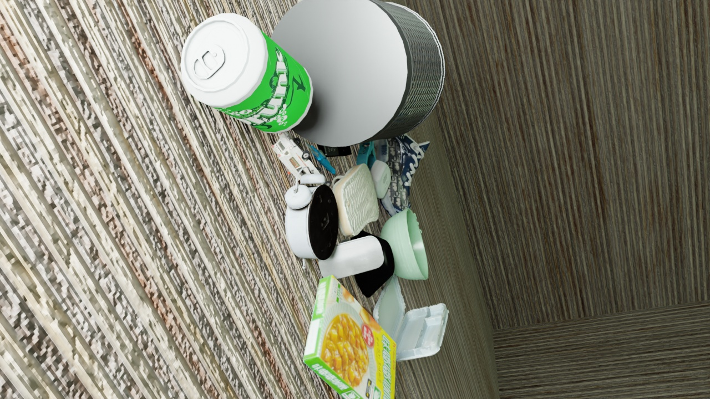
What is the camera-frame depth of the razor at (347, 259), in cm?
74.6
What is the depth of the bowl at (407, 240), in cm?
104.4
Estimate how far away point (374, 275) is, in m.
0.865
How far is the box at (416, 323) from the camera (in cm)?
96.8
